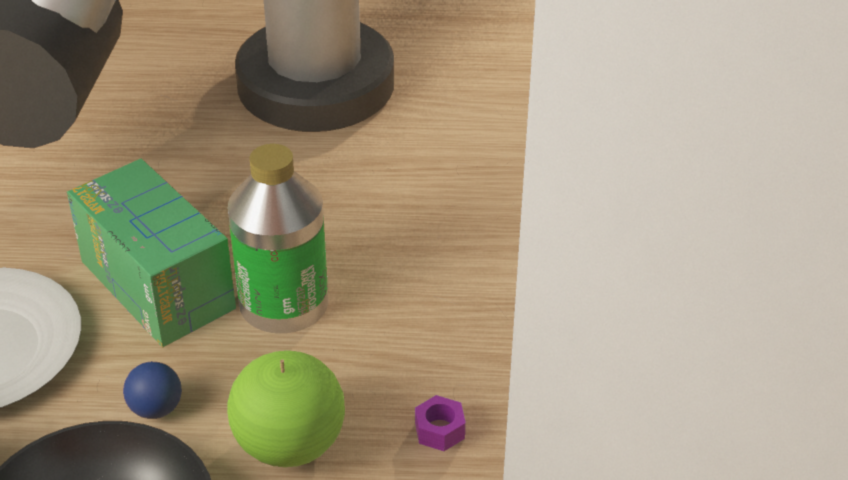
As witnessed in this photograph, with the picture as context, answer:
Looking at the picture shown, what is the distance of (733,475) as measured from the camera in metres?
0.501

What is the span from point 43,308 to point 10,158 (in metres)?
0.205

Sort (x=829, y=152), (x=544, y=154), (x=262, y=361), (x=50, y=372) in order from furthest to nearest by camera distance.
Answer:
(x=50, y=372) → (x=262, y=361) → (x=544, y=154) → (x=829, y=152)

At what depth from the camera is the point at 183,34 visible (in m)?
1.321

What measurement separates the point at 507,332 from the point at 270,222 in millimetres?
199

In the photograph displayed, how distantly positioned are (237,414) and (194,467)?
4.4 centimetres

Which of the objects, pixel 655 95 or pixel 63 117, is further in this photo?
pixel 63 117

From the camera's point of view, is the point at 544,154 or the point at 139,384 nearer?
the point at 544,154

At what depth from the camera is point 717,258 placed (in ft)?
1.532

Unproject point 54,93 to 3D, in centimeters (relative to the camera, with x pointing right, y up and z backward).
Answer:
(-27.2, 10.8, -101.4)

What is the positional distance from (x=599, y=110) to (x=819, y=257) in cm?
12.3

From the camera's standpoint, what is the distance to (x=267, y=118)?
120.6cm

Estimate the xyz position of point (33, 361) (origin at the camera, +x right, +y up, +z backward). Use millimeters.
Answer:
(-281, -87, -992)

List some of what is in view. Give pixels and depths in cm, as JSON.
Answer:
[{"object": "nut", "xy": [440, 433], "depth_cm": 92.9}, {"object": "box", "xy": [153, 251], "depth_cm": 98.1}]

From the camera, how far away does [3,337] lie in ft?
3.322

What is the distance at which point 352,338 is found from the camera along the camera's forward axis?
101.9cm

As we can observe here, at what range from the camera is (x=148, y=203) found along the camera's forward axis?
102.1cm

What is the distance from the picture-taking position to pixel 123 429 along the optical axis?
91.3cm
